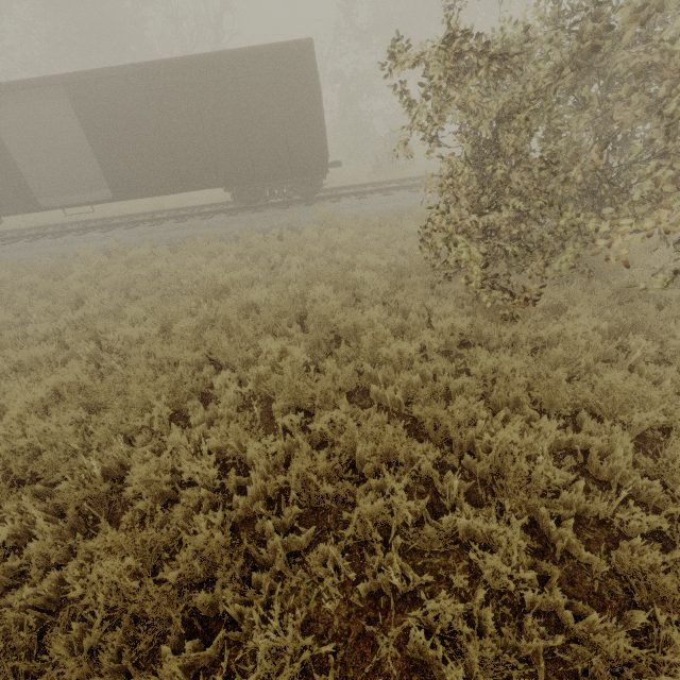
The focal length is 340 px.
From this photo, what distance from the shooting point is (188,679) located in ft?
8.46

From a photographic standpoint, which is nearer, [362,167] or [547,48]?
[547,48]

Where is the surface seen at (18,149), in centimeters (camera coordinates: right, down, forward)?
(-1355, -804, 1434)

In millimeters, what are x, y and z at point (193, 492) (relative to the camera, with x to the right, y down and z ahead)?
(-1624, 1695, 3779)

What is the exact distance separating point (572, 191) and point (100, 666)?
772 cm

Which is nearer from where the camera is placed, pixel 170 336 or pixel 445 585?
pixel 445 585

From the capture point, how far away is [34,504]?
157 inches

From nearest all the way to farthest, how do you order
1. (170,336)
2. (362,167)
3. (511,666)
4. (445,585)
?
(511,666)
(445,585)
(170,336)
(362,167)

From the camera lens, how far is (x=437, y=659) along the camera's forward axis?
2648mm

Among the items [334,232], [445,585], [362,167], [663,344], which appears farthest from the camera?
[362,167]

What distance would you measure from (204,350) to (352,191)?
1017 cm

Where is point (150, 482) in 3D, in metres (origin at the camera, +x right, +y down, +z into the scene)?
(-2.17, 1.64, 3.89)

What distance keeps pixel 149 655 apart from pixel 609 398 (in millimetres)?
5305

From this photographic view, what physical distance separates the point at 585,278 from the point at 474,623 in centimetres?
659

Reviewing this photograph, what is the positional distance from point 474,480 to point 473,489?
0.16 meters

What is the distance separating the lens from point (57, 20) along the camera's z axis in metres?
21.0

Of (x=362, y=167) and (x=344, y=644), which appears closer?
(x=344, y=644)

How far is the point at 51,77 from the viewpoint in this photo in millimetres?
10633

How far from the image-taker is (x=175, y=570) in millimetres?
2973

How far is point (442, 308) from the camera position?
20.7 feet

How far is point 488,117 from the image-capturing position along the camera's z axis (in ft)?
15.7

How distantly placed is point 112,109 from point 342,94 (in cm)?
1678

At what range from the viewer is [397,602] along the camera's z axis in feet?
9.76
